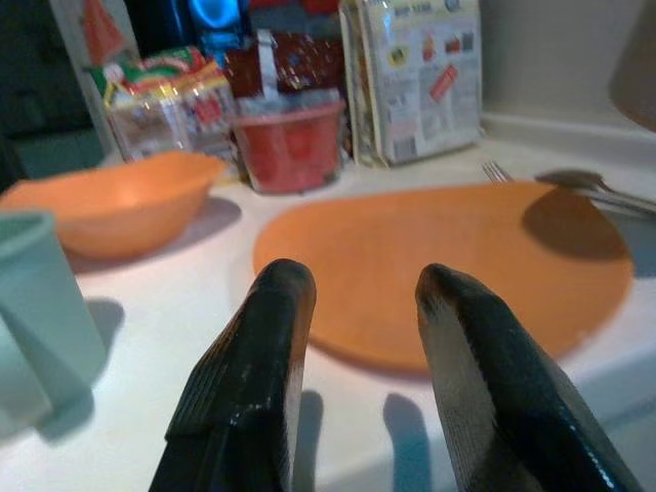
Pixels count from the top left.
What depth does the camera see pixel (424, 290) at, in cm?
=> roughly 9.9 cm
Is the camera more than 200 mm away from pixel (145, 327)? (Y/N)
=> Y
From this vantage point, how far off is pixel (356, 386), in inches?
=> roughly 7.1 in
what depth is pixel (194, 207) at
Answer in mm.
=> roughly 341 mm
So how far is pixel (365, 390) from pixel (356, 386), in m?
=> roughly 0.005 m
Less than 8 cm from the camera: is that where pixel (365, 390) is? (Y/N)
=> N
